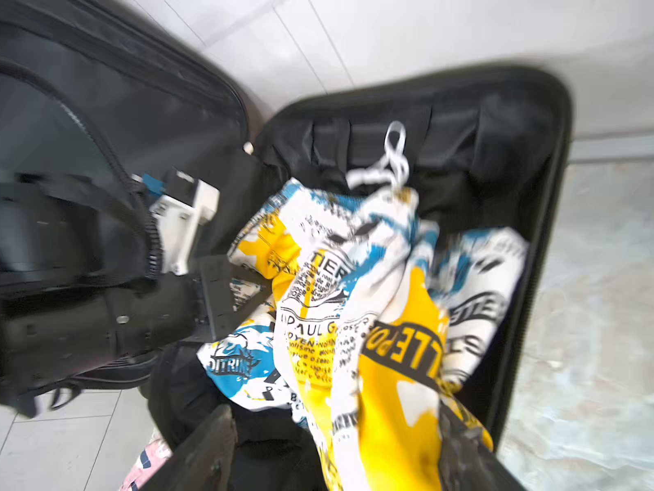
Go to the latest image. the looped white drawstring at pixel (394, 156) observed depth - 0.28 meters.
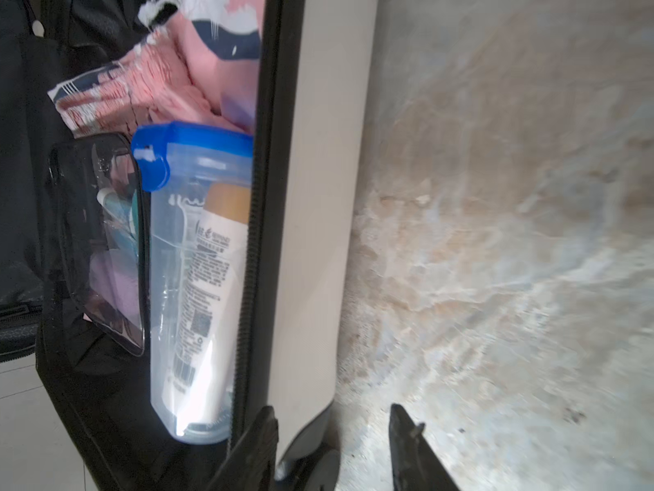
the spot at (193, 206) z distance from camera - 0.14 meters.
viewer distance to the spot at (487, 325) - 0.16 meters.
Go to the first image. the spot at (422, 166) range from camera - 0.27 meters.
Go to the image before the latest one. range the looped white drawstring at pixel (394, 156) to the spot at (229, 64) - 0.22 meters.
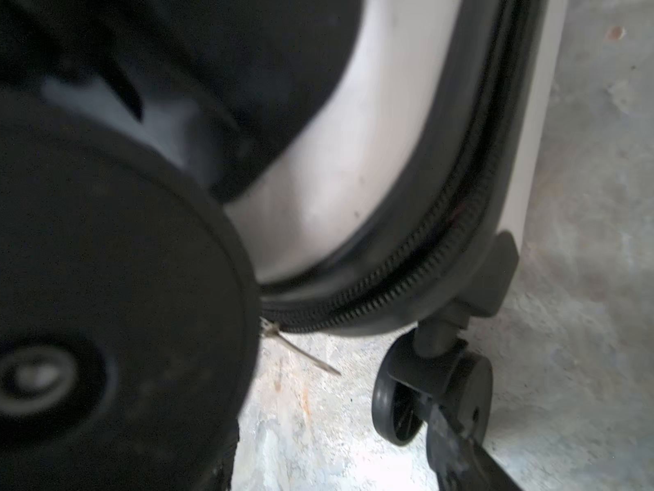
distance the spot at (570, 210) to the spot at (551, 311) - 0.05 meters.
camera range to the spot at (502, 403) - 0.15 meters.
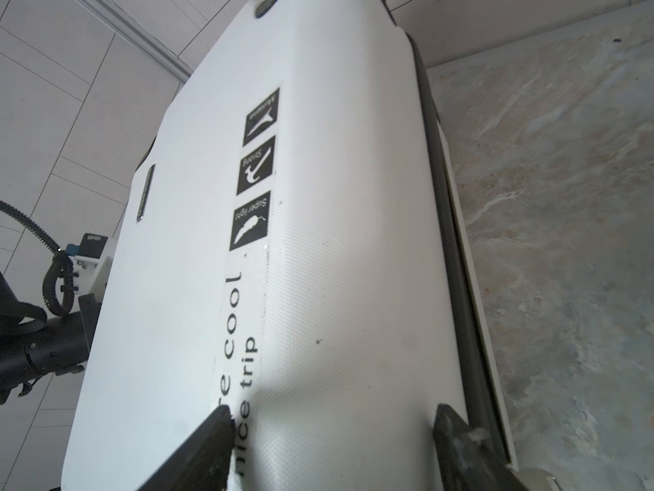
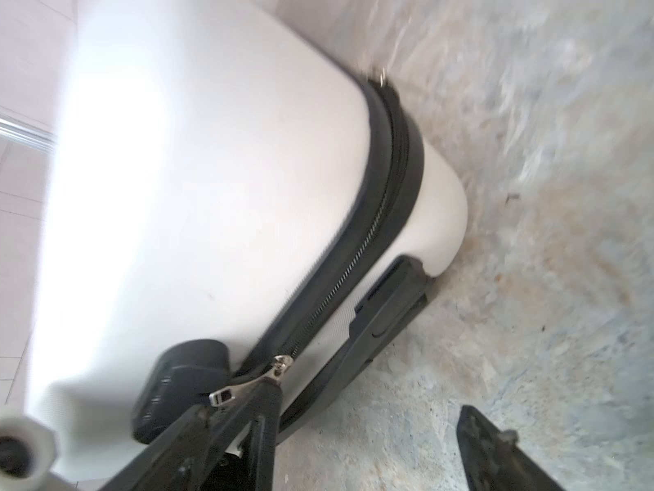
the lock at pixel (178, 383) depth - 0.12 meters.
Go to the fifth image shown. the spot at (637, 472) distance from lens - 0.11 meters.
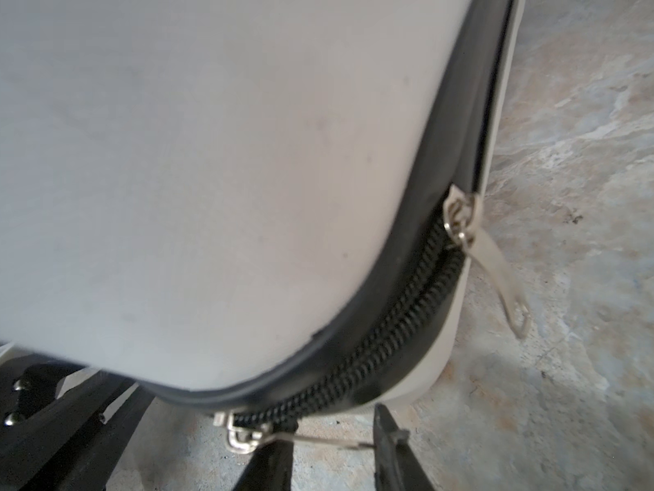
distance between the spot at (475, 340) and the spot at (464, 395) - 0.03 meters.
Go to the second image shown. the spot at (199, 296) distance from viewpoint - 0.14 meters.
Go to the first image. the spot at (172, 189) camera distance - 0.27 meters.
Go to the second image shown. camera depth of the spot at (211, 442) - 0.14 meters.
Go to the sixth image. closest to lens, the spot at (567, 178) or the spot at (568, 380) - The spot at (568, 380).
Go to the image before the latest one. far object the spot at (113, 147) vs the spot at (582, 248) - The spot at (582, 248).
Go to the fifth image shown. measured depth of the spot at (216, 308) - 0.12 meters.
